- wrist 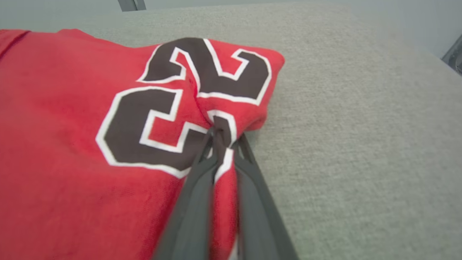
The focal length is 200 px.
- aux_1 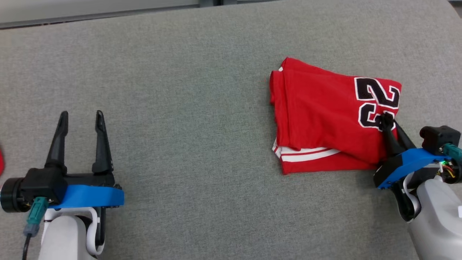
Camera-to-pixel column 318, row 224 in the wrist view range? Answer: I'd estimate 95mm.
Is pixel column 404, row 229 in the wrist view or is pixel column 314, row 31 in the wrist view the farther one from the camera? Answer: Pixel column 314, row 31 in the wrist view is further.
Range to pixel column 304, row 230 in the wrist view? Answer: It's roughly 94mm from the lens.
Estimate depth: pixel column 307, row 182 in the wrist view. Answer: Pixel column 307, row 182 in the wrist view sits about 107mm away.
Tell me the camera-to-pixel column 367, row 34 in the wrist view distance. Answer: I'd say 212mm.
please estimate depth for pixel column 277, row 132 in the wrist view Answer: I'd say 125mm.
